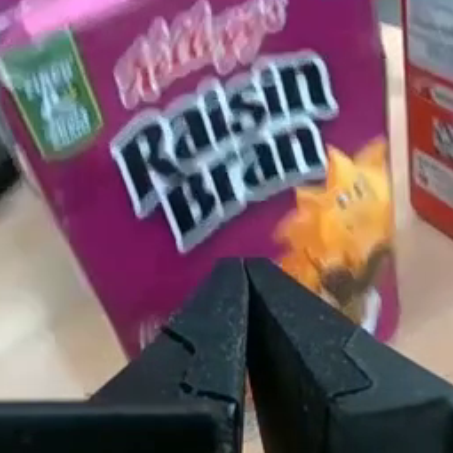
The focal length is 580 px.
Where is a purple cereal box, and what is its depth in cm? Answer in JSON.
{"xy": [176, 54], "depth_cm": 9.9}
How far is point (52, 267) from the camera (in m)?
0.240
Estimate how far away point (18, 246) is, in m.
0.259
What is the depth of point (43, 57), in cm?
9.1
